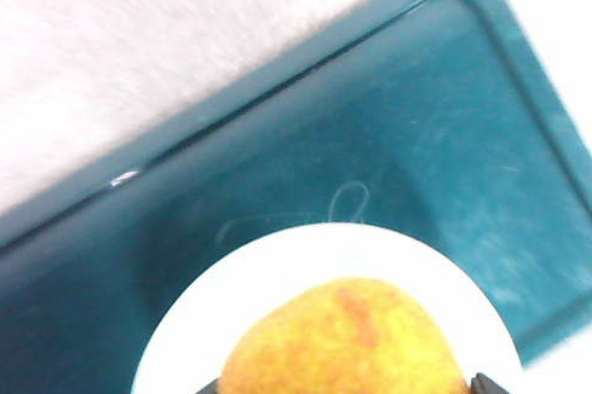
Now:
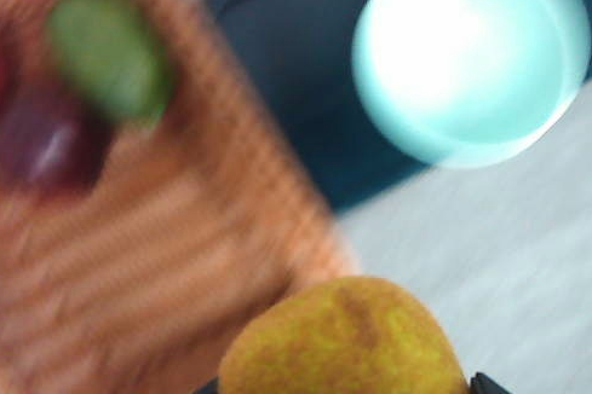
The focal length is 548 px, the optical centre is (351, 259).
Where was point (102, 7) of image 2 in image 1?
out of view
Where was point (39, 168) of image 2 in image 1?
out of view
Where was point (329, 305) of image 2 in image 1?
moved
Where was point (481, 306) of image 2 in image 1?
out of view
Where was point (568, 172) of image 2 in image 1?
out of view
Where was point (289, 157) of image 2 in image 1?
out of view
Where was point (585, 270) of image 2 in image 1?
out of view
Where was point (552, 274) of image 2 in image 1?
out of view
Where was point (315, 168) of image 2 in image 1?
out of view
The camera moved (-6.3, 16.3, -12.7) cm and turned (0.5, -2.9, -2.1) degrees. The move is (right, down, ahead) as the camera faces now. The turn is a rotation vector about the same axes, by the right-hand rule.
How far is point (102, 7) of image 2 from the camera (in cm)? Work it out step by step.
Same point in image 1: out of view, so can't triangulate
Depth by eye ~ 29.6 cm
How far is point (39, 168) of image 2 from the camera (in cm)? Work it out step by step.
Same point in image 1: out of view, so can't triangulate
Depth by eye ~ 28.5 cm
